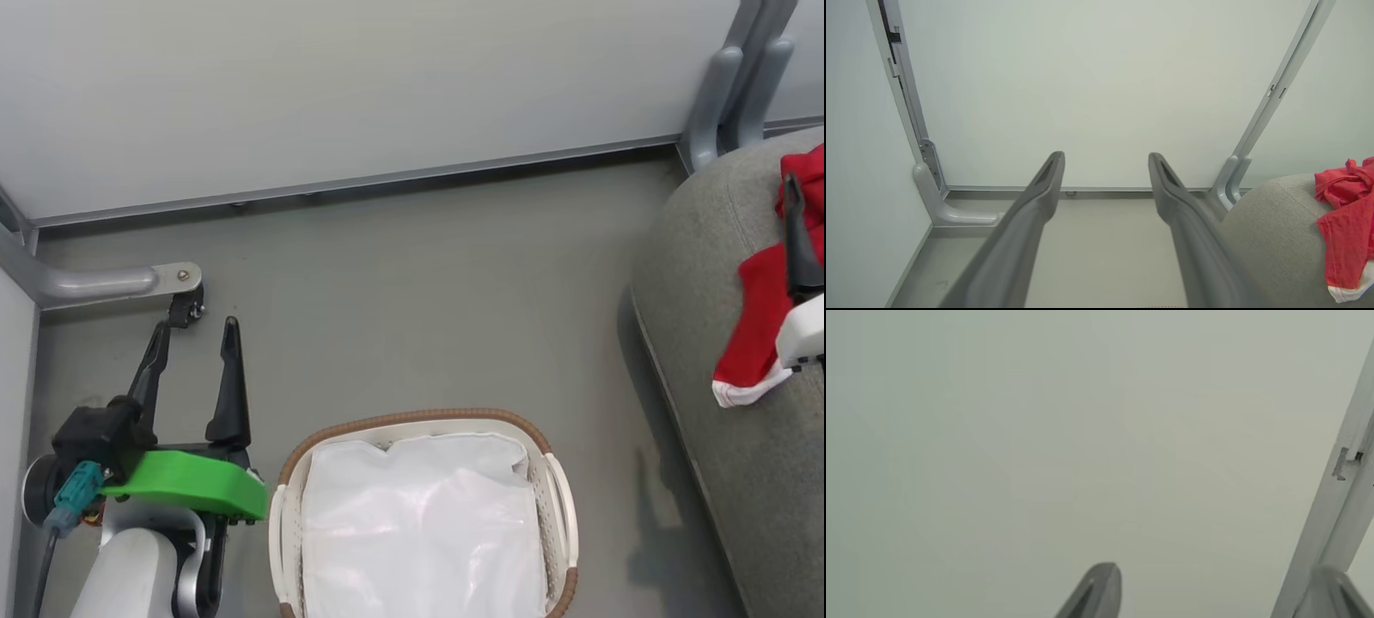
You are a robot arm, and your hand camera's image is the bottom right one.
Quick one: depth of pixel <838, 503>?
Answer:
about 60.2 centimeters
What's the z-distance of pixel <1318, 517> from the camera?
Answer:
about 55.6 centimeters
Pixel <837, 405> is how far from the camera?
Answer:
about 56.5 centimeters
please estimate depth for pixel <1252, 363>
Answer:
about 50.9 centimeters
